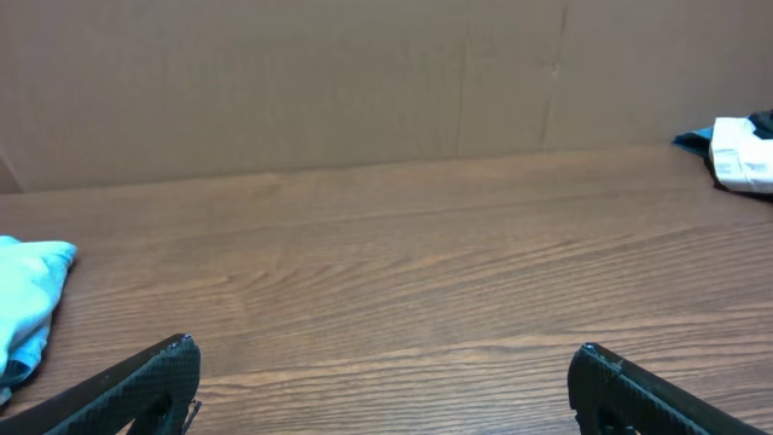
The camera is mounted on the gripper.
The distance separating the blue fabric @ (36, 261) from the fingertips is 41.7 cm.
